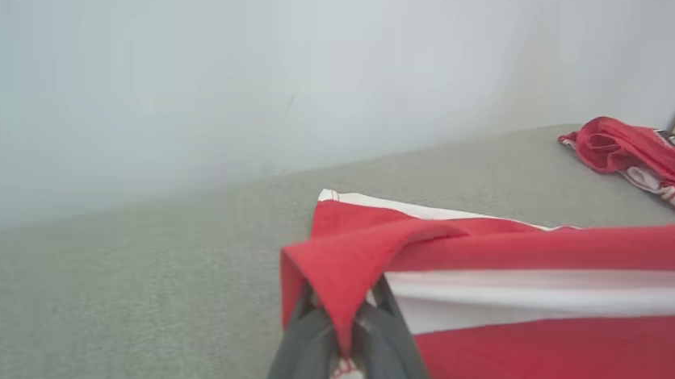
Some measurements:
- how far is it the pale wall near column 218, row 58 to pixel column 117, row 257
A rough figure will do.
- About 286 millimeters
- Could you figure out which of pixel column 117, row 257 and the pale wall near column 218, row 58 is farther away?
- The pale wall near column 218, row 58
- the depth at pixel column 23, row 200? A rough figure will do.
- About 432 millimeters
- how far away is pixel column 446, row 64 from pixel column 23, row 200
A rough figure will do.
- About 609 millimeters
- What's the distance between pixel column 115, row 317 and pixel column 493, row 206? A rough figure will do.
- About 347 millimeters
